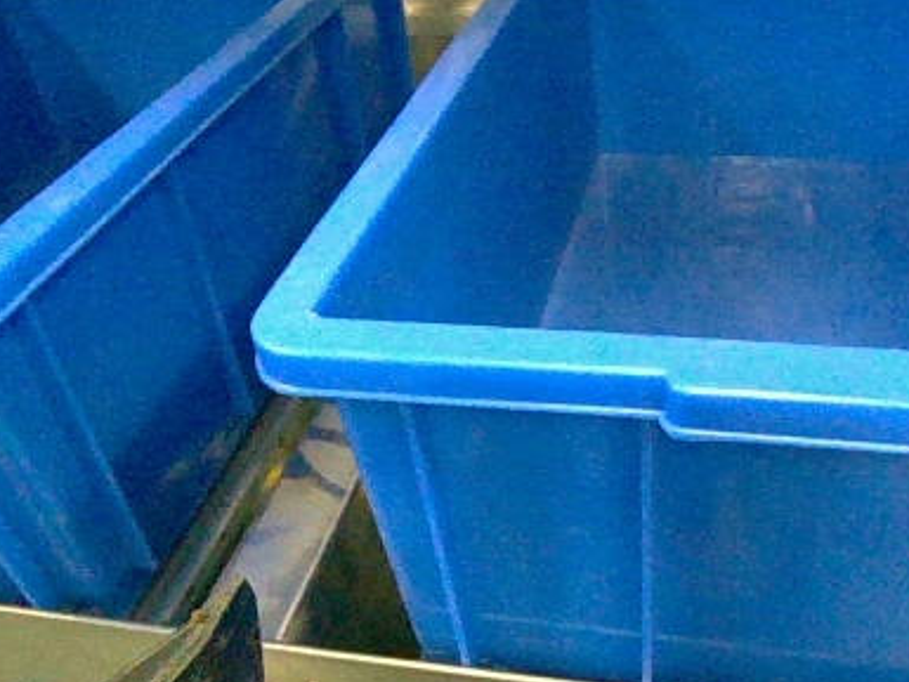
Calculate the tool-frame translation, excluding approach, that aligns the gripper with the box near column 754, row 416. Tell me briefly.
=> The gripper should go 3.6 cm right and 4.0 cm down.
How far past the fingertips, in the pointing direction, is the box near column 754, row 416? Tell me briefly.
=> Still 11.6 cm.
